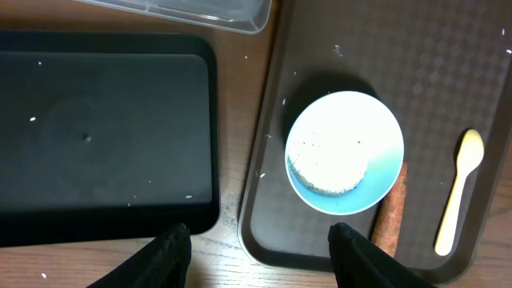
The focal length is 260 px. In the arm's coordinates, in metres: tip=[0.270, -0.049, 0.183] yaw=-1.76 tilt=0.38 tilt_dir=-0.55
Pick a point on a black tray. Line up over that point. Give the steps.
Black tray: pixel (114, 88)
Where the gripper would land: (232, 158)
Offset right in the picture ≈ -0.118 m
Offset up in the picture ≈ 0.072 m
Picture right, in the arm's axes = (cos(yaw), sin(yaw)) = (cos(-1.76), sin(-1.76)) = (-0.188, -0.982)
Picture up, in the arm's axes = (-sin(yaw), cos(yaw)) = (0.982, -0.188)
Move = offset right × picture right + offset up × picture up = -0.118 × (-0.188, -0.982) + 0.072 × (0.982, -0.188) = (0.093, 0.102) m
Target = tip + move = (0.270, -0.049) + (0.093, 0.102) = (0.363, 0.053) m
Distance to move = √(0.093² + 0.102²) = 0.138 m
Lined up already (within 0.02 m)? 0.138 ≥ 0.02, so no
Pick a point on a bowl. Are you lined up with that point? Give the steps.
Bowl: pixel (344, 150)
Where the gripper would land: (232, 158)
Offset right in the picture ≈ 0.123 m
Offset up in the picture ≈ 0.008 m
Picture right, in the arm's axes = (cos(yaw), sin(yaw)) = (cos(-1.76), sin(-1.76)) = (-0.188, -0.982)
Picture up, in the arm's axes = (-sin(yaw), cos(yaw)) = (0.982, -0.188)
Move = offset right × picture right + offset up × picture up = 0.123 × (-0.188, -0.982) + 0.008 × (0.982, -0.188) = (-0.015, -0.122) m
Target = tip + move = (0.270, -0.049) + (-0.015, -0.122) = (0.255, -0.171) m
Distance to move = √((-0.015)² + (-0.122)²) = 0.123 m
Lined up (within 0.02 m)? 0.123 ≥ 0.02, so no
